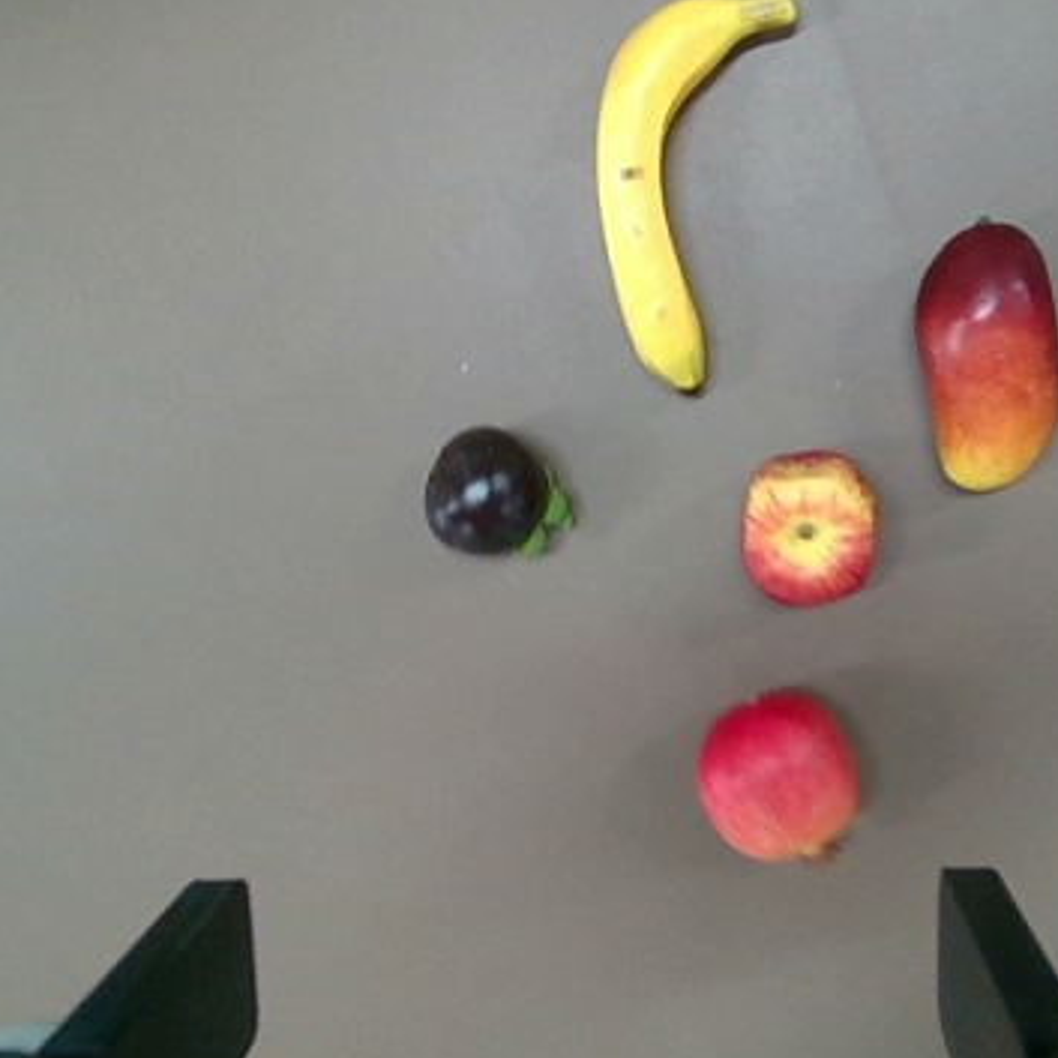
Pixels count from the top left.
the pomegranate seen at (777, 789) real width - 7.5 cm.
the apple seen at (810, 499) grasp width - 5.9 cm.
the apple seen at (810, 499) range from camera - 52.3 cm.
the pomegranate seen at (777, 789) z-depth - 53.7 cm.
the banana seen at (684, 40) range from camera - 52.9 cm.
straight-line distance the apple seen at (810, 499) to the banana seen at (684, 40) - 21.7 cm.
